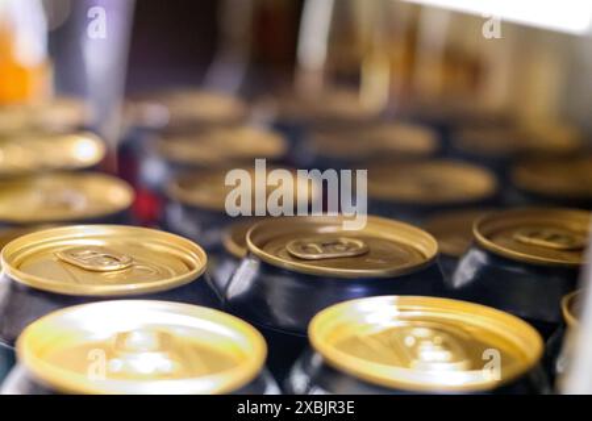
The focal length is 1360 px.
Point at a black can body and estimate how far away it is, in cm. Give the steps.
Position in the image: (349, 384)
Edges: (288, 379), (546, 387)
Span in pixels = √((546 - 288)² + (387 - 379)²) = 258 px
Physical span ≈ 5.8 cm
Distance = focal length · physical span / span in pixels = 1360 · 5.8 / 258 = 30.6 cm
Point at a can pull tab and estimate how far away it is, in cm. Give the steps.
Position in the image: (326, 247)
Edges: (287, 249), (367, 246)
Span in pixels = √((367 - 287)² + (249 - 246)²) = 80 px
Physical span ≈ 2.2 cm
Distance = focal length · physical span / span in pixels = 1360 · 2.2 / 80 = 37.4 cm
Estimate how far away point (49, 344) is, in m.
0.308
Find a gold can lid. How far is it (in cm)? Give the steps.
Position in the image: (141, 350)
Edges: (17, 347), (265, 353)
Span in pixels = √((265 - 17)² + (353 - 347)²) = 248 px
Physical span ≈ 5.6 cm
Distance = focal length · physical span / span in pixels = 1360 · 5.6 / 248 = 30.7 cm
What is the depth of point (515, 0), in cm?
44.4
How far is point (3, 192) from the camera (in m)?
0.474
